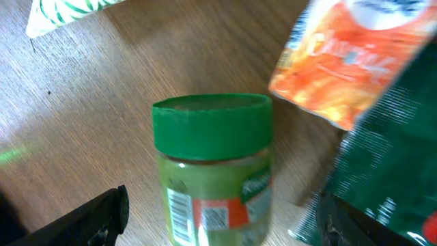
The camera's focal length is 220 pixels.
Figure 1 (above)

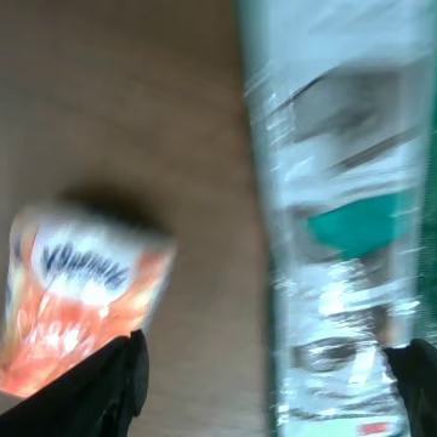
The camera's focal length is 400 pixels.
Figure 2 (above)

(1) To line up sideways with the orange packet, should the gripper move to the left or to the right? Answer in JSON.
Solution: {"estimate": "left"}
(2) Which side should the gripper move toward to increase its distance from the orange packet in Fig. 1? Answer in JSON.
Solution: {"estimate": "left"}
